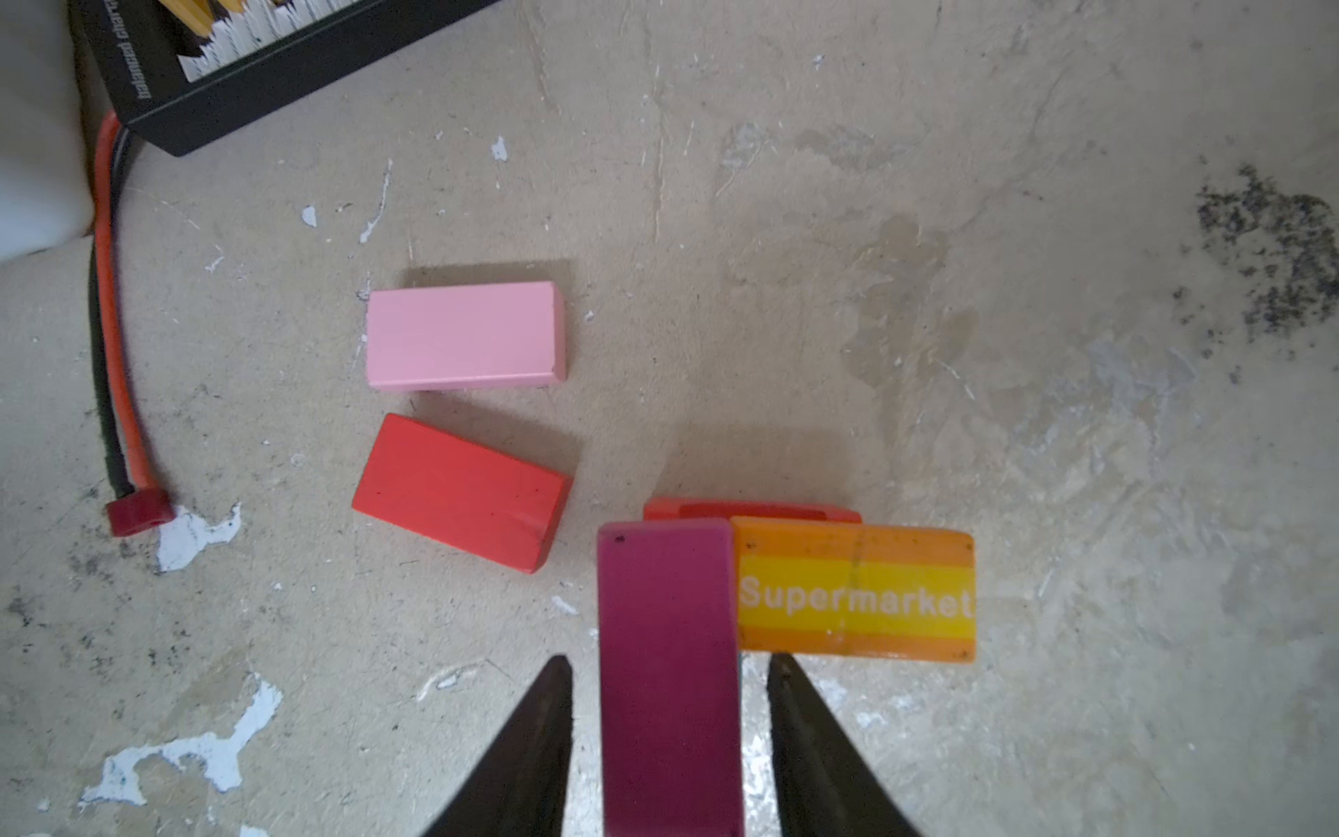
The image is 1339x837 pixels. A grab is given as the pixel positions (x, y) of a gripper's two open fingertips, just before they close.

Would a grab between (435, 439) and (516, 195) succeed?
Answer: No

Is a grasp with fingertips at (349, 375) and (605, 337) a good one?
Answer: Yes

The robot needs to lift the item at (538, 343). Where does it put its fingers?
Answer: [[358, 365], [596, 332]]

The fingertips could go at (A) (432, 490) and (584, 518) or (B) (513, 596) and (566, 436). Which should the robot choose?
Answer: B

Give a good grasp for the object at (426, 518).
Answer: [[344, 482], [605, 506]]

